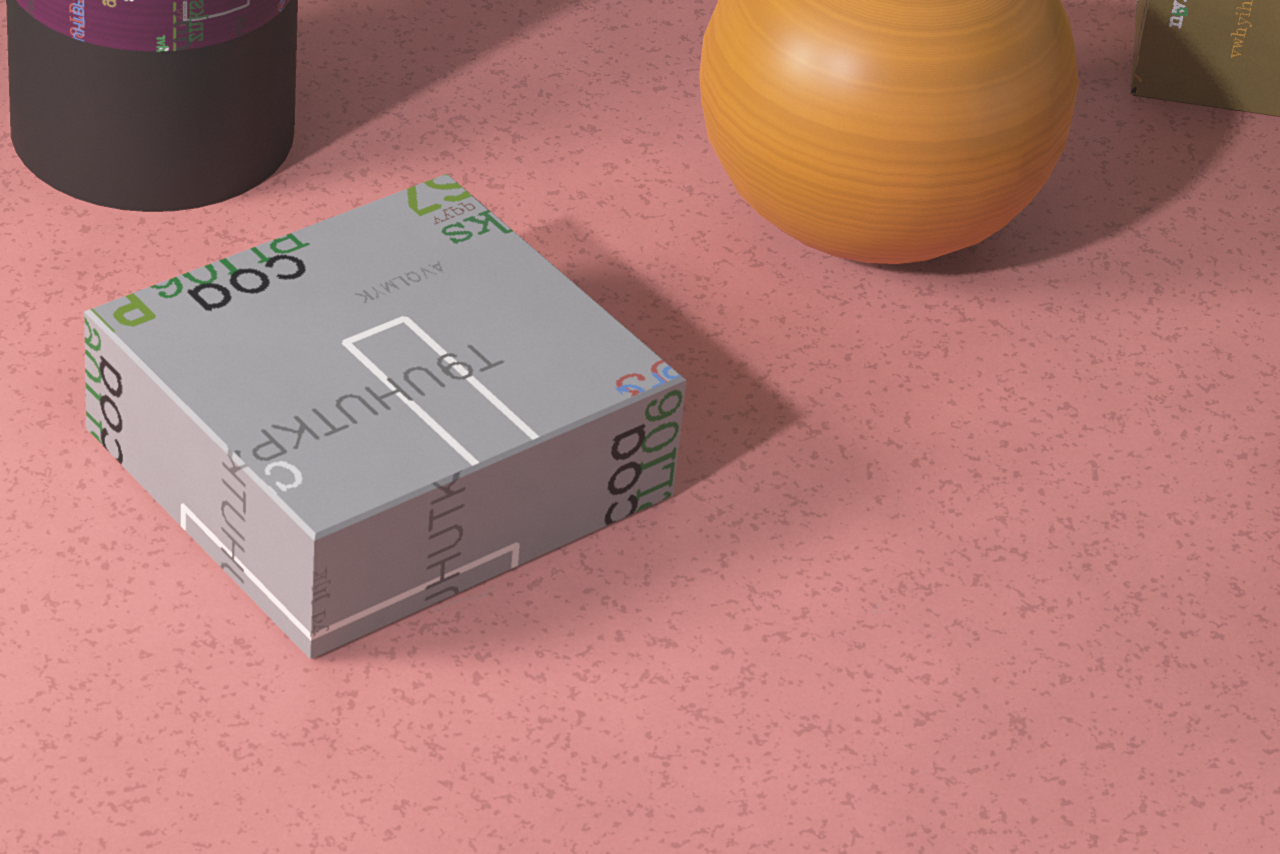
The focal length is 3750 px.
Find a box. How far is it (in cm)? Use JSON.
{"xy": [380, 410], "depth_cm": 68.3}
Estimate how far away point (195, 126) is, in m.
0.76
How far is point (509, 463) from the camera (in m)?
0.68
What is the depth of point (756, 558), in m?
0.71
